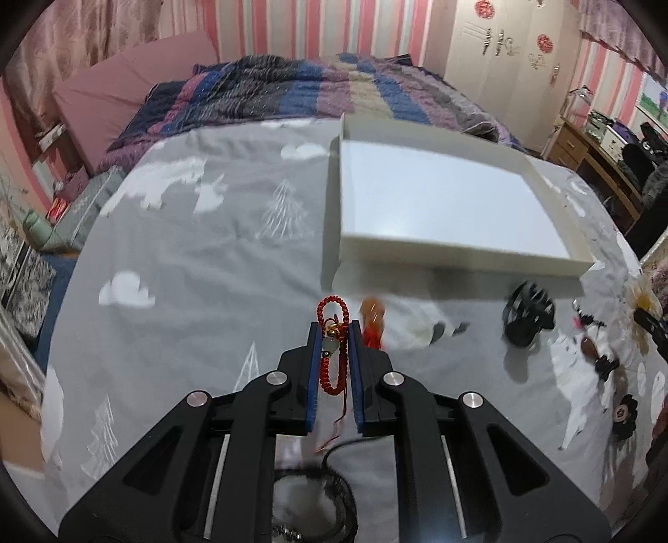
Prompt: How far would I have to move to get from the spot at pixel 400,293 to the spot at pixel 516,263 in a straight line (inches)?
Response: It comes to 4.9 inches.

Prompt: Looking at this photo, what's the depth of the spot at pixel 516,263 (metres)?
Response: That's 0.204 metres.

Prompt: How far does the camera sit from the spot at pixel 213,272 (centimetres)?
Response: Around 20.0 centimetres.

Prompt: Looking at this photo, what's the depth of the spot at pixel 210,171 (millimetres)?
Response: It's 283 millimetres away.

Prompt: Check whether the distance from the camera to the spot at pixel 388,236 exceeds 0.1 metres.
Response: Yes.

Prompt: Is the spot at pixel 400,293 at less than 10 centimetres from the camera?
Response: No.

